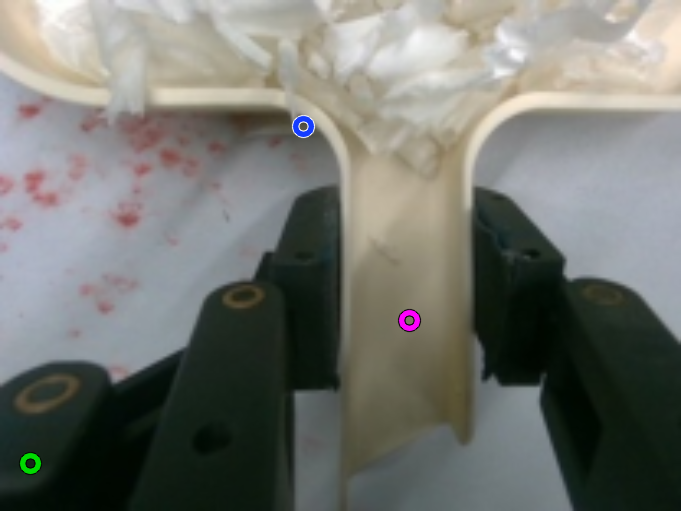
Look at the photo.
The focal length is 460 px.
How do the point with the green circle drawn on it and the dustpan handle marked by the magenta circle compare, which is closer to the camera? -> The point with the green circle drawn on it is in front.
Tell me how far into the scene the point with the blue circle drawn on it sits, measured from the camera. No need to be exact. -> Around 11 centimeters.
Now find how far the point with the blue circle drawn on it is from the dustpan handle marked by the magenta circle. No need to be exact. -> They're about 5 centimeters apart.
